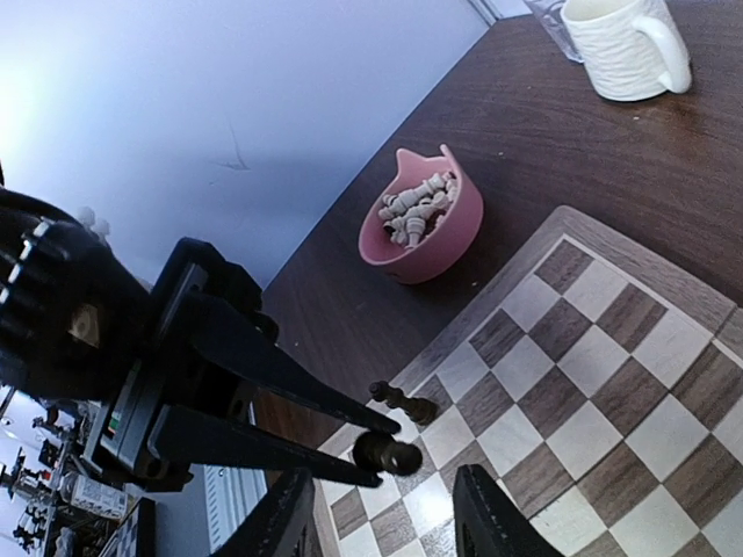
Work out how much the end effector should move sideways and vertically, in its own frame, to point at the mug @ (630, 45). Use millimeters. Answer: It's 196 mm right and 160 mm up.
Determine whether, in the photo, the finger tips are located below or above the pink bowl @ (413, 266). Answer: The finger tips appear below the pink bowl @ (413, 266) in the photo.
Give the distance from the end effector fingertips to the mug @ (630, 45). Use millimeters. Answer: I estimate 334 mm.
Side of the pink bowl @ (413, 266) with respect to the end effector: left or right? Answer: From what I can see, right.
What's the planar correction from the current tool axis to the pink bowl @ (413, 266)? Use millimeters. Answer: You'd move 28 mm right and 41 mm down.
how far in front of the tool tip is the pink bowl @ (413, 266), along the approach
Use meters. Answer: About 0.249 m, forward only.
